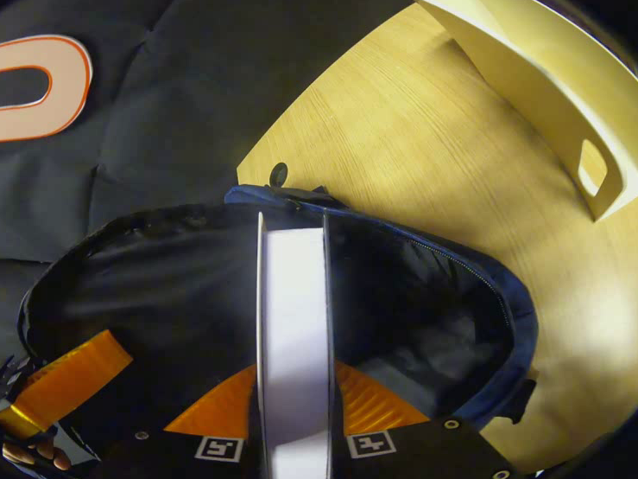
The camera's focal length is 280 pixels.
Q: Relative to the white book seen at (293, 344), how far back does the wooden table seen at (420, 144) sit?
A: Roughly 0.196 meters
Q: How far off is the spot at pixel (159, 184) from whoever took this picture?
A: Roughly 0.581 meters
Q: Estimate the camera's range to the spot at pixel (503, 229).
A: Roughly 0.239 meters
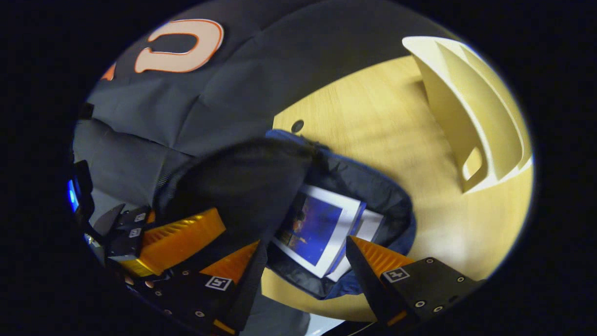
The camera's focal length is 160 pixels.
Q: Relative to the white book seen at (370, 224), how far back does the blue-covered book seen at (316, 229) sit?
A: Roughly 0.041 meters
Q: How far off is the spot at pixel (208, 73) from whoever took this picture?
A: Roughly 0.334 meters
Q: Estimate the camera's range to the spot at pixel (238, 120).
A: Roughly 0.596 meters
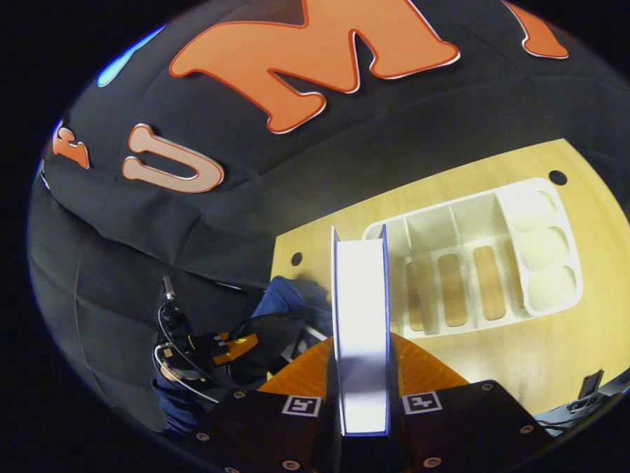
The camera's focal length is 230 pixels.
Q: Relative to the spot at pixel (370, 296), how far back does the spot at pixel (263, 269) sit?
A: Roughly 0.931 meters
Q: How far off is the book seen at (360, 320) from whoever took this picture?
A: Roughly 0.129 meters
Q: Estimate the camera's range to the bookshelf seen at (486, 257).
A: Roughly 0.380 meters
